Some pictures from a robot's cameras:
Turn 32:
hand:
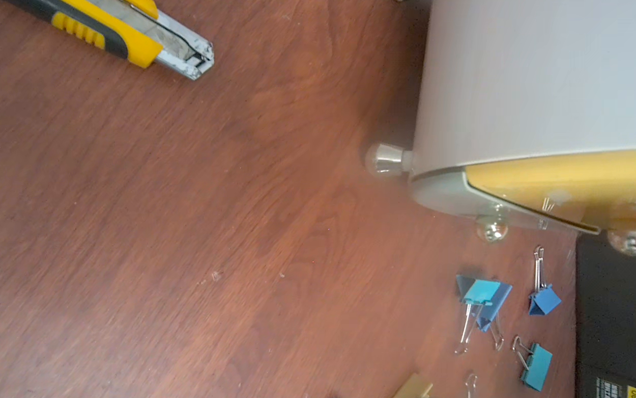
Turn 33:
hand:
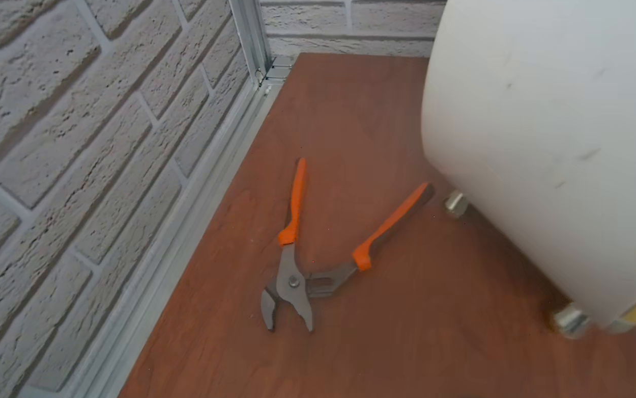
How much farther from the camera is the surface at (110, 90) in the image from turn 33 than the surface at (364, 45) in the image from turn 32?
6.3 centimetres
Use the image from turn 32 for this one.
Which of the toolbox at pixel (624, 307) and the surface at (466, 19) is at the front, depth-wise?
the surface at (466, 19)
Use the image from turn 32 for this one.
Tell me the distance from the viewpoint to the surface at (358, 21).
about 25.1 centimetres
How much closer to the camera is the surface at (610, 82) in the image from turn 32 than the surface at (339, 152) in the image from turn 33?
29.7 centimetres
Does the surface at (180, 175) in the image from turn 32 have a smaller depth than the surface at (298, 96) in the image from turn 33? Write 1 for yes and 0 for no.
1
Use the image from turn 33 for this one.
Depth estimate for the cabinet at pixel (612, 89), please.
about 14.8 centimetres
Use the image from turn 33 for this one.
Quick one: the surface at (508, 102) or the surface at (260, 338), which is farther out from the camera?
the surface at (260, 338)
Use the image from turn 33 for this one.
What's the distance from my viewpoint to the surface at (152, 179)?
about 38.9 centimetres
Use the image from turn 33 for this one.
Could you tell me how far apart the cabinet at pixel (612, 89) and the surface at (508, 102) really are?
about 4.5 centimetres
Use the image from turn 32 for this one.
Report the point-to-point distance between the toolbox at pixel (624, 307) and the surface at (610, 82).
about 53.8 centimetres
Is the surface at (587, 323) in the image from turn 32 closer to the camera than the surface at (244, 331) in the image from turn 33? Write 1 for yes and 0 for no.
0
